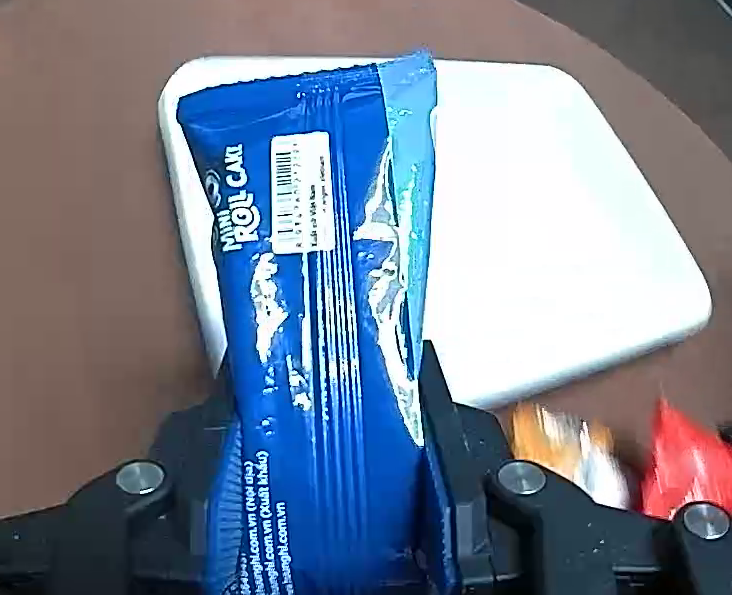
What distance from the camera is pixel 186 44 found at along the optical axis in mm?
376

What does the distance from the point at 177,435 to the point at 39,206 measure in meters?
0.244

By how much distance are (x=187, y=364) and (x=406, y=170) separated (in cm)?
19.7

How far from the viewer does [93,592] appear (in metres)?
0.061

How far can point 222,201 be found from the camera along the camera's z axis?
0.334 feet

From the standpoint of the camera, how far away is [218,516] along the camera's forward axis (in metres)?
0.084

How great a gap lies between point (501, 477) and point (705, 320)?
13.51 inches

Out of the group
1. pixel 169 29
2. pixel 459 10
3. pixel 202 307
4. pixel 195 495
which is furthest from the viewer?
pixel 459 10

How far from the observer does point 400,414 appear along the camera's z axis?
0.325ft

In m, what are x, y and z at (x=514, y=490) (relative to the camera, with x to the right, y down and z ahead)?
(0.021, 0.028, 0.083)

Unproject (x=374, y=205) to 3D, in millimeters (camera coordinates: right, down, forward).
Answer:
(1, -15, 102)

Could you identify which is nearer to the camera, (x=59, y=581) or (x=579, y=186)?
(x=59, y=581)

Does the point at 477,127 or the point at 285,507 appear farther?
the point at 477,127

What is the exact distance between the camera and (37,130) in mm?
308

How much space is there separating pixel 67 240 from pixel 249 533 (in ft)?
0.781

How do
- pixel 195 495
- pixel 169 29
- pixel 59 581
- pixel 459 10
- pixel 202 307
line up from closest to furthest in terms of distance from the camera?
pixel 59 581
pixel 195 495
pixel 202 307
pixel 169 29
pixel 459 10

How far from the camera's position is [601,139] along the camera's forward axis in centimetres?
42.8

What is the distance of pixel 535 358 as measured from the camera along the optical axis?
1.017ft

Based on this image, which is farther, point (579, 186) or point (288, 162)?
point (579, 186)

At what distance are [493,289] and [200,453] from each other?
10.04 inches

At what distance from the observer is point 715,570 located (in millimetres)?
64

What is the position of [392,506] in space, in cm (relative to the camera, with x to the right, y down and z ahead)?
(0.5, 3.4, 9.6)

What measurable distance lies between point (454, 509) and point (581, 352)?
10.21 inches
